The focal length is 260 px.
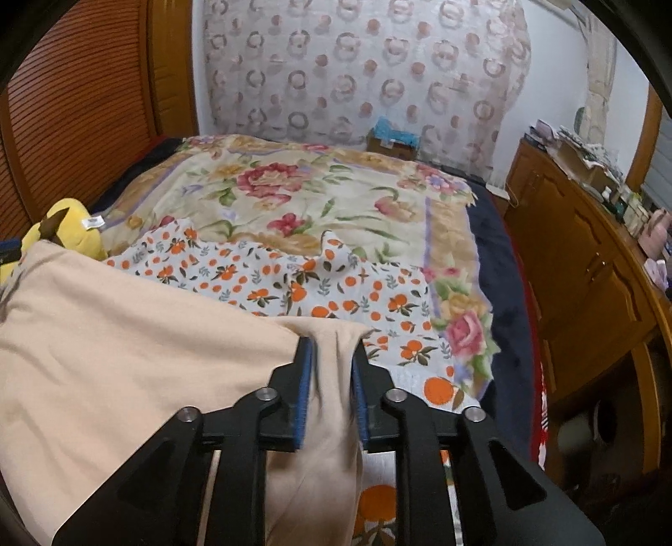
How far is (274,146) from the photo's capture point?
107.0 centimetres

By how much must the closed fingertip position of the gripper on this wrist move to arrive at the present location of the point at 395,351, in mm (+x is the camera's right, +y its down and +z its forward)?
(121, 98, 324)

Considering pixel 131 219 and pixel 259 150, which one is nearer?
pixel 131 219

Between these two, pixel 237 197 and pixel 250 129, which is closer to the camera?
pixel 237 197

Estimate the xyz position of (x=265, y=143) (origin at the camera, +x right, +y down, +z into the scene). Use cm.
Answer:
(-30.5, -65.1, 109.6)

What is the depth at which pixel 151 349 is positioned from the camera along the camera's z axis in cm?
14.8

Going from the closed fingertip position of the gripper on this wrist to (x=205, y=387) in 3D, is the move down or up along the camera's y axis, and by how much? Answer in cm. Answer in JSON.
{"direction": "down", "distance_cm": 2.5}

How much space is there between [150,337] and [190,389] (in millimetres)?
59

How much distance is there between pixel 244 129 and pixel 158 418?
2122 mm

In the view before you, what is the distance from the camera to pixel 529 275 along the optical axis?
1.160 meters

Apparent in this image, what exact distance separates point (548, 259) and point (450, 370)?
3.602 feet

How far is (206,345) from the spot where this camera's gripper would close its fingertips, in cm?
7.7

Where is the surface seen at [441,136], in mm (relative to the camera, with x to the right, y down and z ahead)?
(756, -955, 1427)

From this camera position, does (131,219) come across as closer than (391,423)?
No

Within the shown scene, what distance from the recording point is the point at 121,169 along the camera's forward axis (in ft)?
2.513

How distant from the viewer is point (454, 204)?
2.801 feet

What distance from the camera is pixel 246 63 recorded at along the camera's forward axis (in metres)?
1.305

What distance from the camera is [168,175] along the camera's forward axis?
81.3 cm

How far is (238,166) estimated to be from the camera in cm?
94.6

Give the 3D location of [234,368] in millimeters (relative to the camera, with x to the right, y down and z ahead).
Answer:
(-53, 50, 133)

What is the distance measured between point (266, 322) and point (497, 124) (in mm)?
1885

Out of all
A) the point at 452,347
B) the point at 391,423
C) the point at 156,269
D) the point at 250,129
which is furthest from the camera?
the point at 250,129

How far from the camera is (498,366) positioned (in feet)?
1.415

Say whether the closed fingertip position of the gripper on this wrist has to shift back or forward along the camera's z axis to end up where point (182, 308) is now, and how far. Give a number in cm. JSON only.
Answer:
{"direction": "forward", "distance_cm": 3.2}

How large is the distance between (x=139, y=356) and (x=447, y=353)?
1.608 feet

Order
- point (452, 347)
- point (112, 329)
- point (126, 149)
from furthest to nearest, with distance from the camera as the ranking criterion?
point (126, 149) → point (452, 347) → point (112, 329)

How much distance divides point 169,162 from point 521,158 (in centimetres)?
209.2
